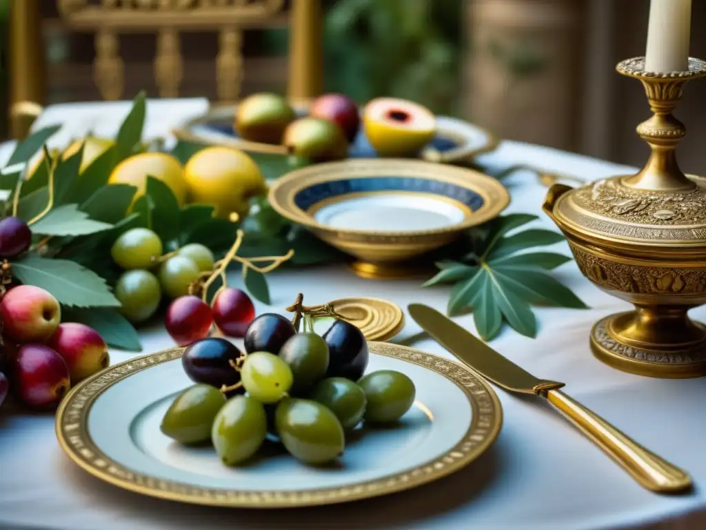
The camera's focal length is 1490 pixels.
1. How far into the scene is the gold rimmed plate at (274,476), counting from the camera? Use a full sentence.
In camera coordinates, the gold rimmed plate at (274,476) has a depth of 70.9 cm.
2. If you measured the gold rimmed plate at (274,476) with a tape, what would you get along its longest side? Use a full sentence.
In real life, the gold rimmed plate at (274,476) is about 21.4 cm long.
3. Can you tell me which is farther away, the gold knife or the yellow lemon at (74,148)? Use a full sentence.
From the camera's viewpoint, the farther of the gold knife and the yellow lemon at (74,148) is the yellow lemon.
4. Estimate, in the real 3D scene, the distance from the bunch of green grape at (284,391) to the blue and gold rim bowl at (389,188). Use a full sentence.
The segment joining the bunch of green grape at (284,391) and the blue and gold rim bowl at (389,188) has a length of 40.6 cm.
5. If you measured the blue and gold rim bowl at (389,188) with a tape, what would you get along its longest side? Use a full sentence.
Measured end to end, the blue and gold rim bowl at (389,188) is approximately 16.8 cm.
